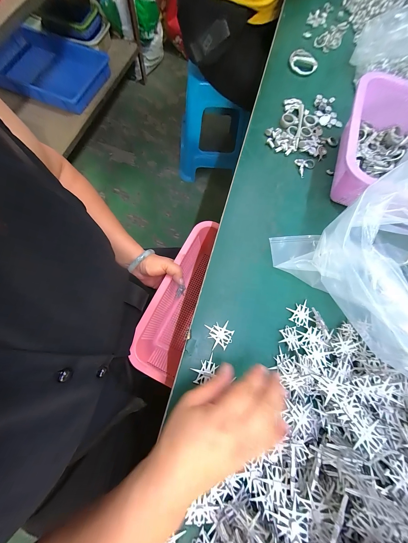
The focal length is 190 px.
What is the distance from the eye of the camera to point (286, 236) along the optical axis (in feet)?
0.952

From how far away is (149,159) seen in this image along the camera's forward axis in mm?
1204

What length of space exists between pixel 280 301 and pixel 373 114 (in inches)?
14.66

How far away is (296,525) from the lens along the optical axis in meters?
0.181

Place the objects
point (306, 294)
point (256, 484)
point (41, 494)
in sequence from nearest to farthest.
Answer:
1. point (41, 494)
2. point (256, 484)
3. point (306, 294)

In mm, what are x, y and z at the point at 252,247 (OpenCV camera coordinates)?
(76, -37, 293)

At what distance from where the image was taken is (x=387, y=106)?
0.321 m

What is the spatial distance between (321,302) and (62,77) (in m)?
1.620

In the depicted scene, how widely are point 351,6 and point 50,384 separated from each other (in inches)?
37.31

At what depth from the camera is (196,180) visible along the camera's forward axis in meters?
1.133

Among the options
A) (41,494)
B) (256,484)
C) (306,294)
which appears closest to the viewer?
(41,494)

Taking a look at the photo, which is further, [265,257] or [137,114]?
[137,114]

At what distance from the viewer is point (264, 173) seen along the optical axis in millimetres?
331

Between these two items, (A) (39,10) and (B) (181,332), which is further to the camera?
(A) (39,10)

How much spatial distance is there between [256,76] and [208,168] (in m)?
0.495

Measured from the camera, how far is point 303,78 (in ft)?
1.303

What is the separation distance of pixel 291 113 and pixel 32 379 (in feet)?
1.732

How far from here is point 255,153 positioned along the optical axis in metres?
0.342

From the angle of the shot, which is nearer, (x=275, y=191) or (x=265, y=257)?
(x=265, y=257)

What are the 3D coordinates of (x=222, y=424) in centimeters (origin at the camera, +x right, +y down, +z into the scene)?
(1.5, 12.9, 15.9)

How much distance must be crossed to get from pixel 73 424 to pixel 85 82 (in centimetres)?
151.4

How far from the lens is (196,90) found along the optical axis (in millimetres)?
758

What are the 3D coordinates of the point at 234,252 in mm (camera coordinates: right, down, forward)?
(47, -29, 293)
